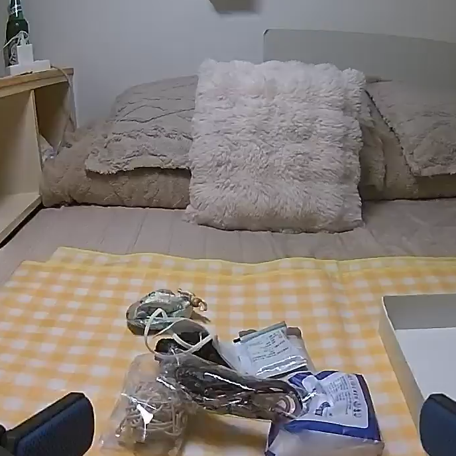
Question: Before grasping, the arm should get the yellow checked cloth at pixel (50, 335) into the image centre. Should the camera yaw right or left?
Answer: left

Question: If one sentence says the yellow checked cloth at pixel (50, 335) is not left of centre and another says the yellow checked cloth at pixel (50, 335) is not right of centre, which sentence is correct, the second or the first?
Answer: the second

